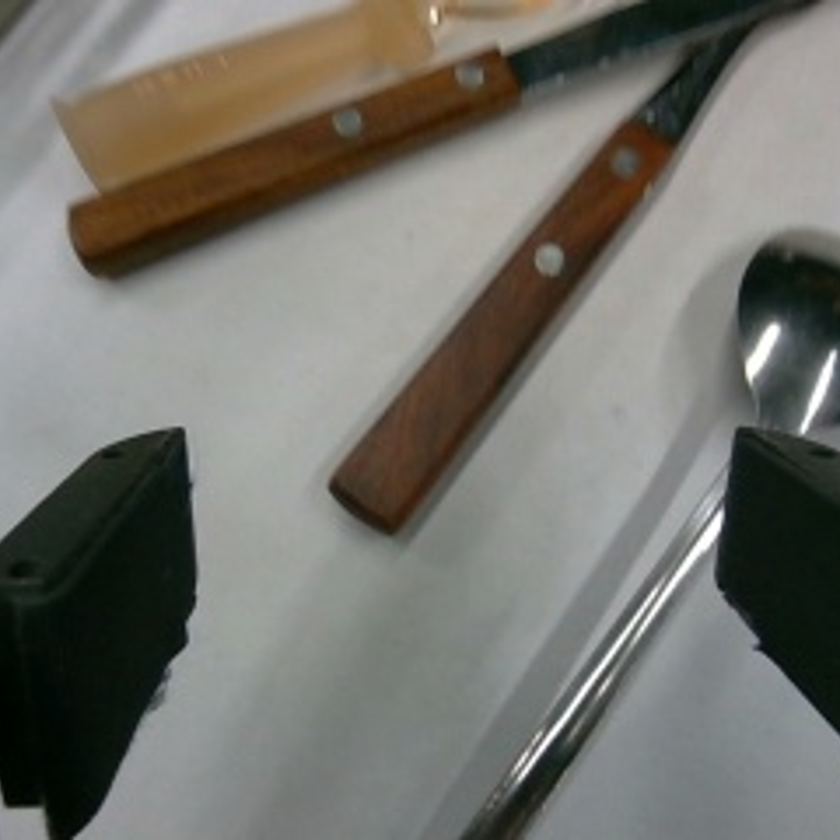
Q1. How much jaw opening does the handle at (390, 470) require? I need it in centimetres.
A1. 1.4 cm

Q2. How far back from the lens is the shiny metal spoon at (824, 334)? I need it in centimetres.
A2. 14.2 cm

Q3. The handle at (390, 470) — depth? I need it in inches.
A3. 5.5 in

